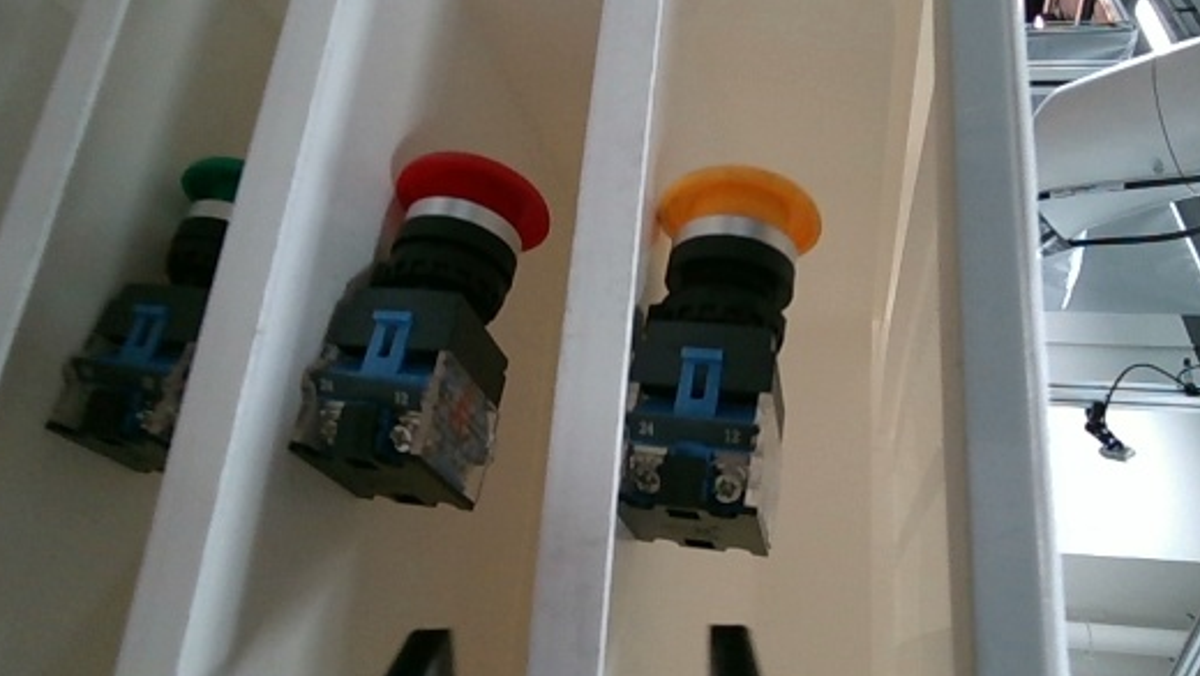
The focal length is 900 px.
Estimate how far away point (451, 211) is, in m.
0.202
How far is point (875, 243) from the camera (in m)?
0.290
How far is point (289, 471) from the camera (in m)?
0.175
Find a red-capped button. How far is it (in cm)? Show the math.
Pixel: (460, 176)
Endpoints: (404, 167), (550, 219)
Size in pixels = √((550 - 404)² + (219 - 167)²) = 155 px
Physical size ≈ 3.6 cm
Distance from the camera = focal length · physical size / size in pixels = 900 · 3.6 / 155 = 20.9 cm
